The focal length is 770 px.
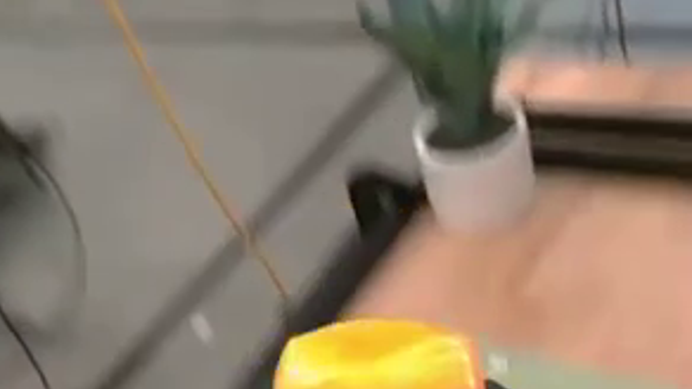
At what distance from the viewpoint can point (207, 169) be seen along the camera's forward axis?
9.417ft

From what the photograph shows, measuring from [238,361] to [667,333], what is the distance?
5.120 ft

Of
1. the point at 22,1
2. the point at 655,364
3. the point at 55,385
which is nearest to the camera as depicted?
the point at 655,364

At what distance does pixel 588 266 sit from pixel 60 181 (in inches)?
111.65

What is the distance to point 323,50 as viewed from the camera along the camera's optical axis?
3446mm

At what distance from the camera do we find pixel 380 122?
2.796 metres

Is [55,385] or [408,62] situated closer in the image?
[408,62]

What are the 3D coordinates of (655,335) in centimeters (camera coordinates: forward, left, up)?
(54.4, -21.8, -10.0)

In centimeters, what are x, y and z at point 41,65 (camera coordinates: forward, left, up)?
(415.6, 165.5, 69.5)

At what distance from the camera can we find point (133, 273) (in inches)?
95.83

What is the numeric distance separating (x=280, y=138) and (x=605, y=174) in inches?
88.89

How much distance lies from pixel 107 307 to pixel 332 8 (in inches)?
80.59

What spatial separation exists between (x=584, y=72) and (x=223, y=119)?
2.441 meters

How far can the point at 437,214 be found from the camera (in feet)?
2.336

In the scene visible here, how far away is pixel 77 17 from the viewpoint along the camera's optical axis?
465.3 centimetres

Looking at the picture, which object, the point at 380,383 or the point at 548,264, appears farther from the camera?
the point at 548,264

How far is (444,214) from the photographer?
0.702m

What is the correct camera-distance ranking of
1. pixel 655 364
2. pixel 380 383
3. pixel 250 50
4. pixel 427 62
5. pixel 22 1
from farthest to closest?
pixel 22 1 → pixel 250 50 → pixel 427 62 → pixel 655 364 → pixel 380 383

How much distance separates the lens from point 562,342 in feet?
1.841

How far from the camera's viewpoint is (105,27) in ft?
14.442

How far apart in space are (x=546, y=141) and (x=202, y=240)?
1862 mm

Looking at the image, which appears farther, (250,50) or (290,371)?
(250,50)

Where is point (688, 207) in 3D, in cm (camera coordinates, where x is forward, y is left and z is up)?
(64.1, -27.8, -1.2)
